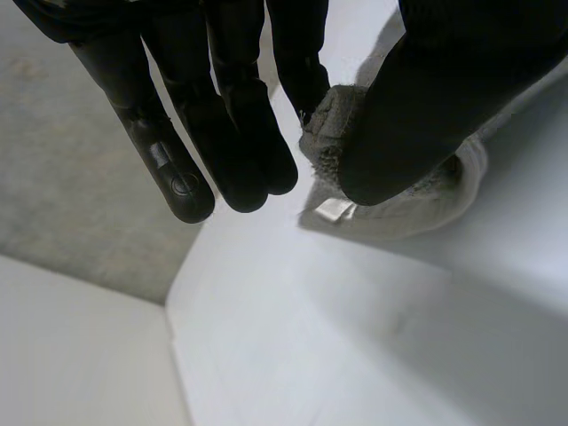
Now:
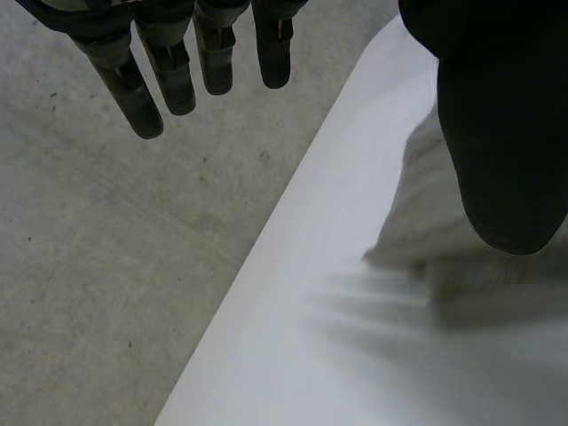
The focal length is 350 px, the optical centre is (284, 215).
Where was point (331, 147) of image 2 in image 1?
out of view
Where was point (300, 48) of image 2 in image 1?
out of view
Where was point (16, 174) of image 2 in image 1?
out of view
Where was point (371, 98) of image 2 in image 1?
out of view
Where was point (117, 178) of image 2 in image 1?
out of view
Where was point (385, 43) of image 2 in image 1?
out of view
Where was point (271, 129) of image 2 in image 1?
out of view
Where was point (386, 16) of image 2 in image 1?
out of view
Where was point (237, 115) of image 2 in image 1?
out of view
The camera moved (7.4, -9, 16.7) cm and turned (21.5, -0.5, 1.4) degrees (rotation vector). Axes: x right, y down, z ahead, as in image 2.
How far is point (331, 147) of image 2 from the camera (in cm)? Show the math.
Match in image 1: out of view, so can't triangulate
Depth ≈ 60.7 cm
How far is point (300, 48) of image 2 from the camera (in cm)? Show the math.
Match in image 1: out of view, so can't triangulate
Depth ≈ 78.9 cm
